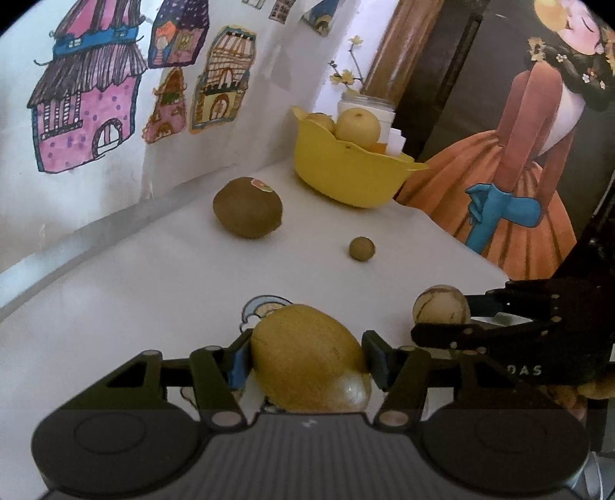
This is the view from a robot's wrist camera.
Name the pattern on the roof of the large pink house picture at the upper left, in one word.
Striped
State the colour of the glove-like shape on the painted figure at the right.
Blue
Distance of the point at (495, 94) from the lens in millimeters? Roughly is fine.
Maybe 515 mm.
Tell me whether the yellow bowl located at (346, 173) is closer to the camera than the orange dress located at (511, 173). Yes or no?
Yes
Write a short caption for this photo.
Robot gripper holding a round fruit
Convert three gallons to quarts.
12 quarts
